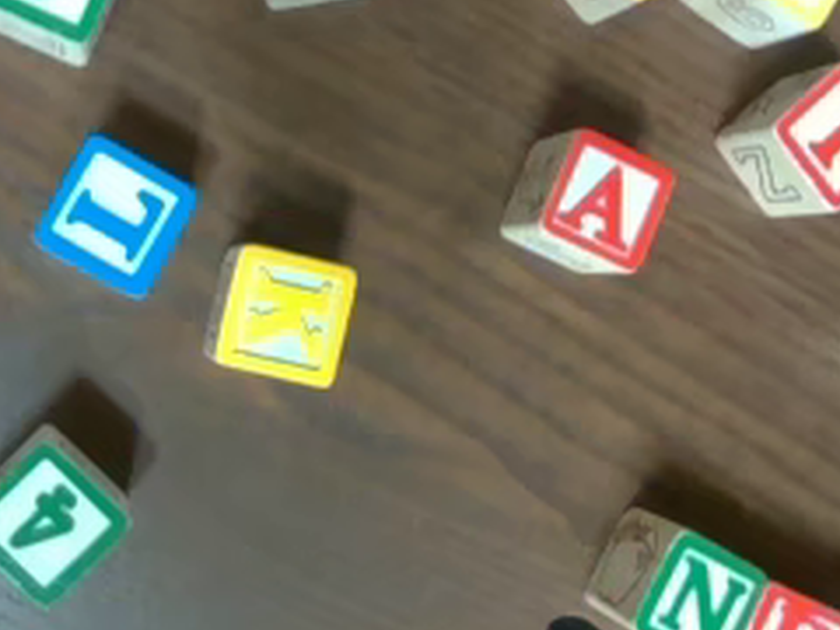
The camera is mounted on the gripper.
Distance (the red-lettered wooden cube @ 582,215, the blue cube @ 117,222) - 117 mm
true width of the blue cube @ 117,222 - 31 mm
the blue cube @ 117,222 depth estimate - 271 mm
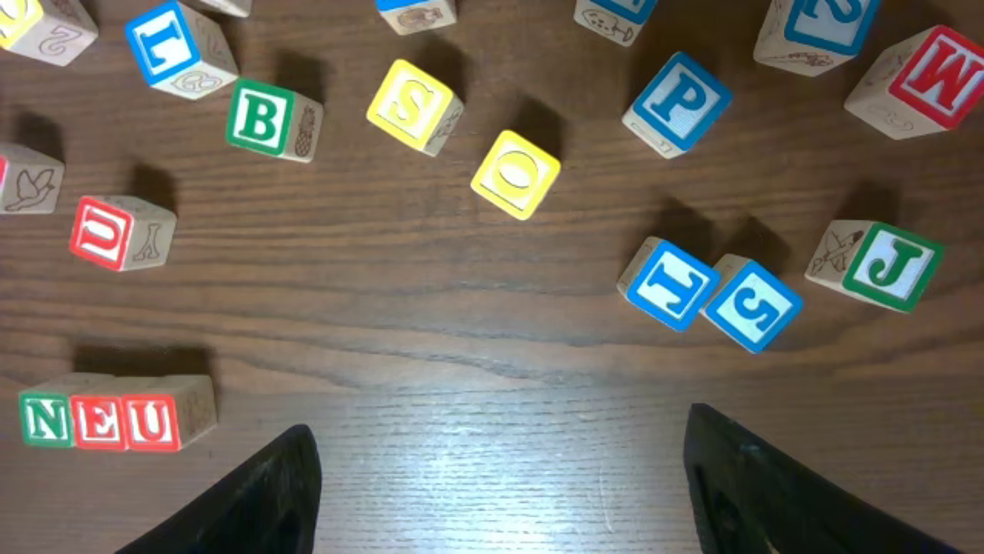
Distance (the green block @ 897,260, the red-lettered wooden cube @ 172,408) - 337 mm
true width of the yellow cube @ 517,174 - 30 mm
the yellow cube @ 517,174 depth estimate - 214 mm
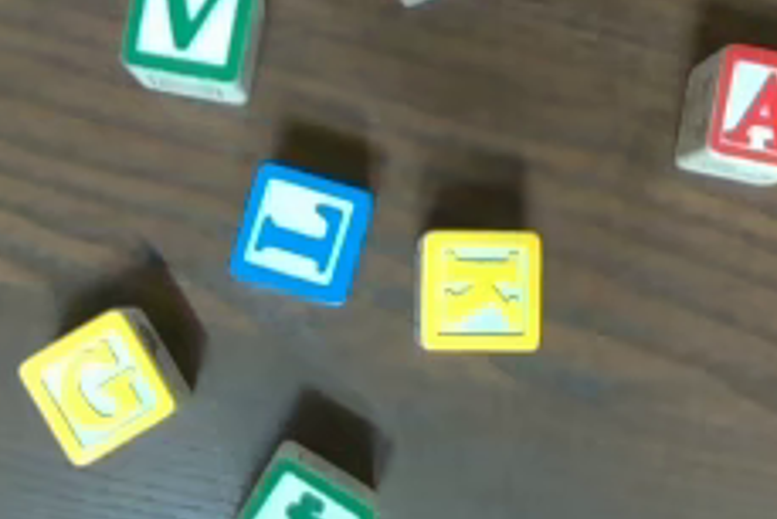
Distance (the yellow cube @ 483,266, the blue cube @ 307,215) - 46 mm
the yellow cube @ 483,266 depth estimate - 279 mm
